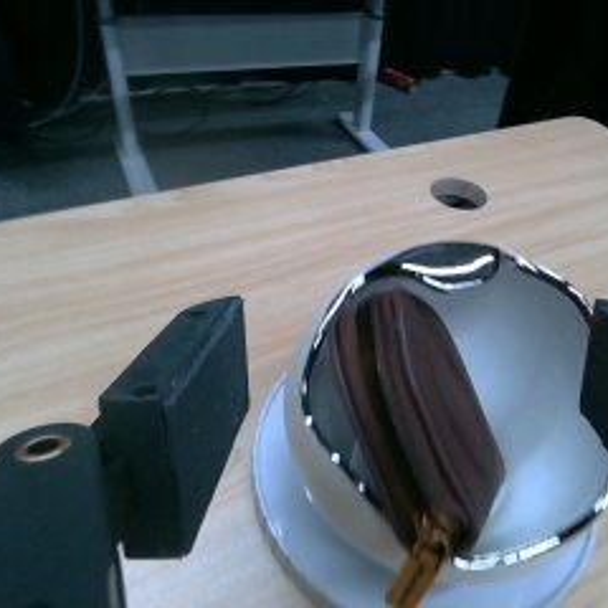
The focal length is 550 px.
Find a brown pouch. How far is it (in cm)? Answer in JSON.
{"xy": [431, 452], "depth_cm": 15.4}
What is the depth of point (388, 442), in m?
0.16
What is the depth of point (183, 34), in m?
1.49
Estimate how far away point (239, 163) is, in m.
1.72
